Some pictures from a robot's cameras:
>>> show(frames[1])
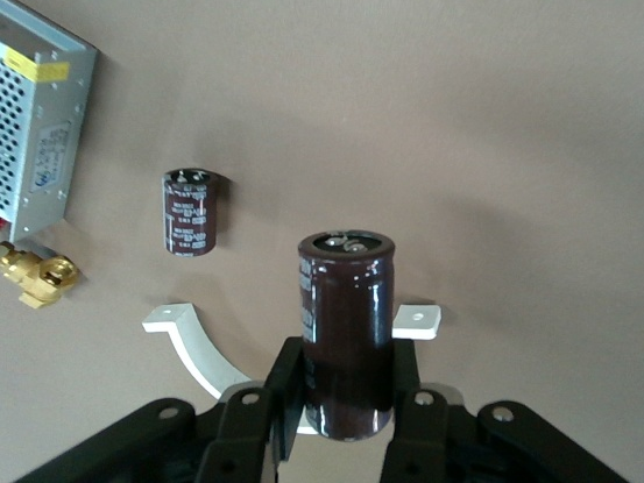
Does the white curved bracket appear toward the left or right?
Left.
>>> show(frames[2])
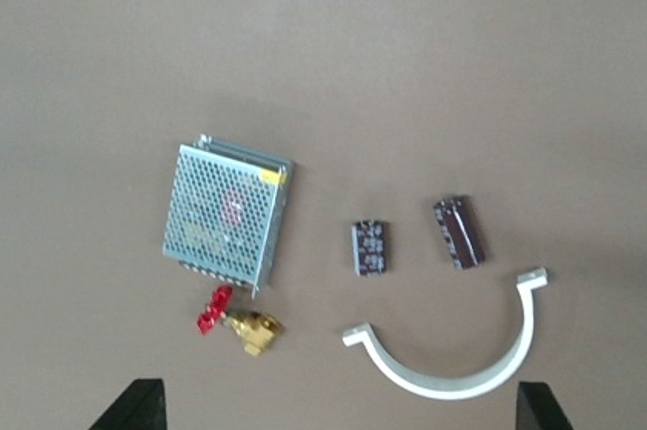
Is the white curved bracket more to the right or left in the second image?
Right.
